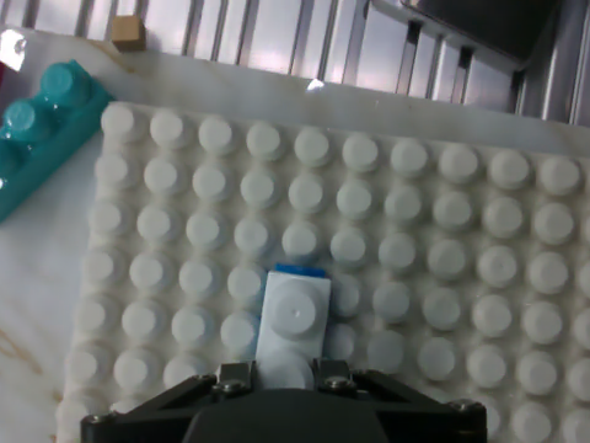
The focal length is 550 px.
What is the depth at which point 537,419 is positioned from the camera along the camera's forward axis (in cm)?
35.3

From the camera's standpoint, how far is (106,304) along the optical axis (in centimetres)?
35.7

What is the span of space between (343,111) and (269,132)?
0.070 metres

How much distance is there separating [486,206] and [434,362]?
107 millimetres

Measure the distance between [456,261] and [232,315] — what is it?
0.486 feet

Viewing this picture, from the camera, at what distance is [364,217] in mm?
363

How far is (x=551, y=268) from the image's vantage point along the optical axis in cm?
35.8

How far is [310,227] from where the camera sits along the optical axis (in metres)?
0.361

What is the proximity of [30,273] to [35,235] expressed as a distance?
0.027m

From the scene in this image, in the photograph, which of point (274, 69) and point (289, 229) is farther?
point (274, 69)

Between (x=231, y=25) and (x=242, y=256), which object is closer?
(x=242, y=256)

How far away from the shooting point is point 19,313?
1.303 ft

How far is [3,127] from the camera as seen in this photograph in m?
0.366

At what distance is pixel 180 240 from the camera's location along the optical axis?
14.40 inches

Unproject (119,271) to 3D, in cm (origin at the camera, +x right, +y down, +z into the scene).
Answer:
(-11.4, 3.2, 36.1)

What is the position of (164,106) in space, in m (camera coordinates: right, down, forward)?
(-0.095, -0.084, 0.404)

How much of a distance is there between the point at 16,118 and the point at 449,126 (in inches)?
11.41

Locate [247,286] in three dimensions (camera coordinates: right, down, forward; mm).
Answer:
(-31, 42, 358)

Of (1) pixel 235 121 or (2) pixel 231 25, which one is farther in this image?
(2) pixel 231 25

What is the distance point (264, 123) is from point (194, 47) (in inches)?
3.80

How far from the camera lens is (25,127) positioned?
34.5cm
